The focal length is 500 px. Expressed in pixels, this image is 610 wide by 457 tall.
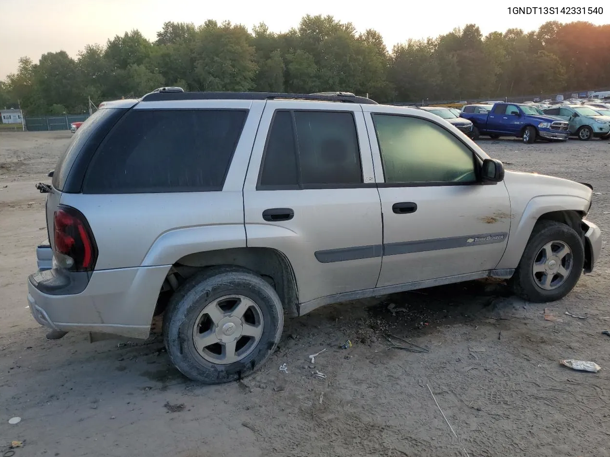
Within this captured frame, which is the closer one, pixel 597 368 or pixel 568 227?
pixel 597 368

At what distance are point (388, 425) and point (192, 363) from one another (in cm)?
132

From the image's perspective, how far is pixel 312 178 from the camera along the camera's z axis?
140 inches

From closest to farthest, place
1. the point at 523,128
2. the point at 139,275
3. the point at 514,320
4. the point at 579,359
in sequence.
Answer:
the point at 139,275
the point at 579,359
the point at 514,320
the point at 523,128

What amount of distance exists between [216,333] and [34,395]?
127 cm

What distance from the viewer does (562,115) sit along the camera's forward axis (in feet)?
79.4

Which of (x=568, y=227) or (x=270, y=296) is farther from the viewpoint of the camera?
(x=568, y=227)

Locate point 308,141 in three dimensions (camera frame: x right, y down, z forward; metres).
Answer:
(0.02, -0.63, 3.60)

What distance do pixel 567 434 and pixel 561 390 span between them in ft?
1.63

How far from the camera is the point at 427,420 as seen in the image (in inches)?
117

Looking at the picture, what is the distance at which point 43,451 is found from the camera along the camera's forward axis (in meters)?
2.73

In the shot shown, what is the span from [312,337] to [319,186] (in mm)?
1337

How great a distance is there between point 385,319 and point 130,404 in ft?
7.50

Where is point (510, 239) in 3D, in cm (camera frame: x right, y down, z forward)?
(180, 10, 434)

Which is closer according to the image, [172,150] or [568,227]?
[172,150]

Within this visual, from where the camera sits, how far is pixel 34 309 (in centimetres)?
316

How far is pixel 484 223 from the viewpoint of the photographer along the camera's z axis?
13.6ft

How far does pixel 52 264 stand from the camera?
137 inches

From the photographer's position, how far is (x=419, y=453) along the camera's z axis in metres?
2.71

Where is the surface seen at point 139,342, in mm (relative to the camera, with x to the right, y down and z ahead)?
(-1365, 937, 4078)

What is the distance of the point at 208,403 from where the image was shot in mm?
3184

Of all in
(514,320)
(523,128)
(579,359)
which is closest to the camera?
(579,359)

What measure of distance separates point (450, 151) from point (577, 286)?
89.1 inches
